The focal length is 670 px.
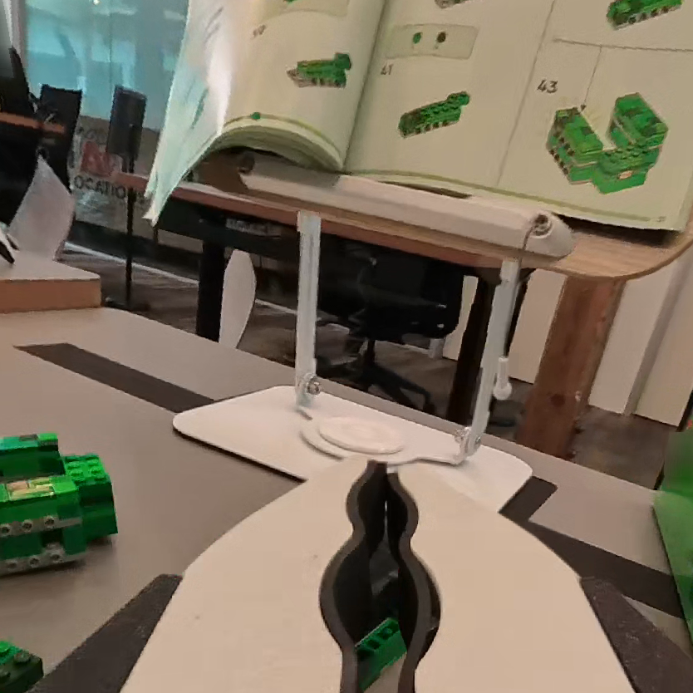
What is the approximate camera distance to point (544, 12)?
0.40 metres

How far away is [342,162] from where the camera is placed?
0.42 metres

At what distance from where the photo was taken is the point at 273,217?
2.00 m

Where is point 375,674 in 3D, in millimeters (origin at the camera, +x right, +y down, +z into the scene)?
(11, 121, 225)

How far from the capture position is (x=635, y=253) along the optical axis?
36.6 cm

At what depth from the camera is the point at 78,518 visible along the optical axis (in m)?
0.27

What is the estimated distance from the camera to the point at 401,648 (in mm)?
243

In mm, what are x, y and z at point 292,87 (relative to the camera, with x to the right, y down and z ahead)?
(-24, -123, 394)

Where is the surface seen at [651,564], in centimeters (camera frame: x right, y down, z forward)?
(18.3, 13.0, 36.8)

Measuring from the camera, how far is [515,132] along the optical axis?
15.45 inches

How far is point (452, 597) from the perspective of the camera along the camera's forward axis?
8.5cm

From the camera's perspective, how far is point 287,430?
1.576ft
